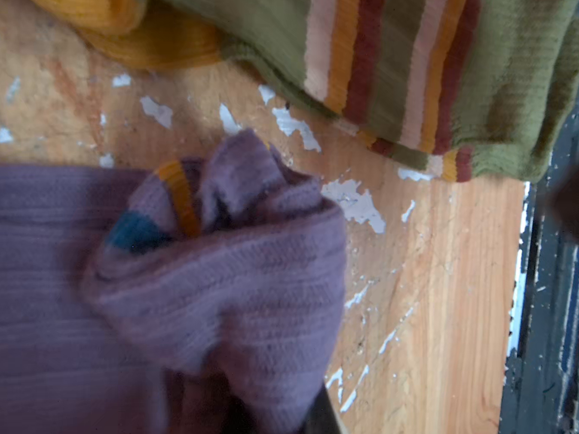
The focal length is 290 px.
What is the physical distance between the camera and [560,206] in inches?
3.23

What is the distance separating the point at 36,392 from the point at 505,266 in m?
0.213

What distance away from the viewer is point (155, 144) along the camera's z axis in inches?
3.40

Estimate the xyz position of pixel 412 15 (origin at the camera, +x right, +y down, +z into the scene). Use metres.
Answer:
(0.044, -0.068, 0.105)

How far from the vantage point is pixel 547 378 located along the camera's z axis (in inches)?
8.41

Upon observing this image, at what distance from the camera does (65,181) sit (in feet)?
0.251

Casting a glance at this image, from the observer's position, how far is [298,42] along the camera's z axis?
8.7 centimetres

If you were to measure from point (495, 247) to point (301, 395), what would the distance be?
0.145 metres

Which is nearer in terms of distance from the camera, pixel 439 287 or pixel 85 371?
pixel 85 371

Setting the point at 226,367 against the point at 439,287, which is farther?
the point at 439,287

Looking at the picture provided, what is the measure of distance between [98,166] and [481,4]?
0.149 meters

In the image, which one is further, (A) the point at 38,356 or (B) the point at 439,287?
(B) the point at 439,287

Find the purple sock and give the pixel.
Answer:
(214, 279)

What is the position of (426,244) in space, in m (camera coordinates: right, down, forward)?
(0.064, 0.012, 0.141)

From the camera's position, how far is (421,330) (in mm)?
150

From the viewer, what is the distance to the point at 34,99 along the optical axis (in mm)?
73

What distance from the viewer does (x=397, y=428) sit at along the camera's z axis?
15.5 centimetres

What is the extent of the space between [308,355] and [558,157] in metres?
0.201
